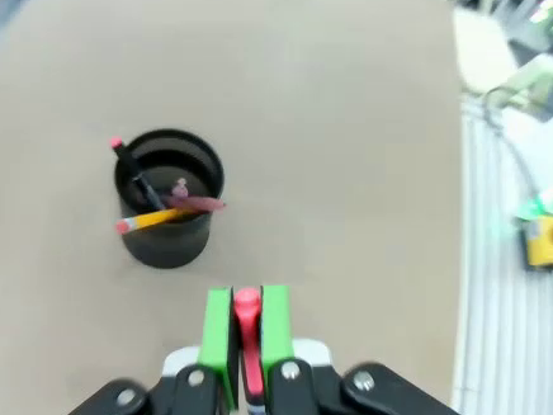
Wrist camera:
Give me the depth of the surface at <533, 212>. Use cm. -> 71.2
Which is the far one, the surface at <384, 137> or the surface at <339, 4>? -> surface at <339, 4>
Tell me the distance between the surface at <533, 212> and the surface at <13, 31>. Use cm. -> 83.5
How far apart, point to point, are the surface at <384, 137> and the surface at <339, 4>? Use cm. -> 23.6
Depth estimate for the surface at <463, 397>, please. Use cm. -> 55.8
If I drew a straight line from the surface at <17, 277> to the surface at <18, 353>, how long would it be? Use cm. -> 7.0
